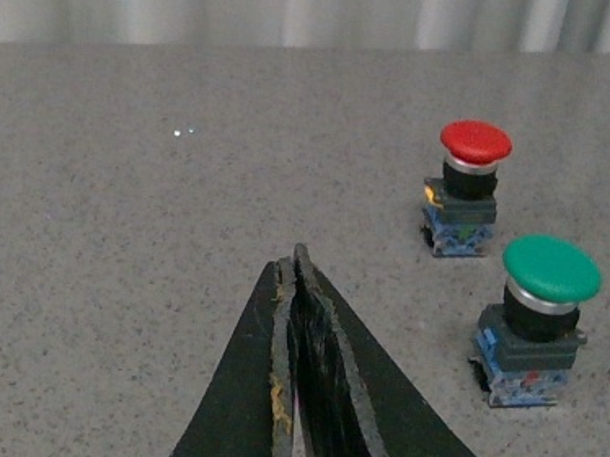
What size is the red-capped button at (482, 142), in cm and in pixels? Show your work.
Actual span ≈ 3.8 cm
Edges: (442, 142), (511, 142)
Apparent span = 511 - 442 = 69 px
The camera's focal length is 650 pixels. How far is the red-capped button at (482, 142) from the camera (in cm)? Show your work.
Distance from the camera = focal length · actual span / apparent span = 650 · 3.8 / 69 = 35.8 cm
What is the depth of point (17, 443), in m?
0.281
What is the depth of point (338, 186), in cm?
45.7
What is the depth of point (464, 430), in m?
0.290
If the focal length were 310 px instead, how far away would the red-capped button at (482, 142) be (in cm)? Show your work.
Distance from the camera = focal length · actual span / apparent span = 310 · 3.8 / 69 = 17.1 cm
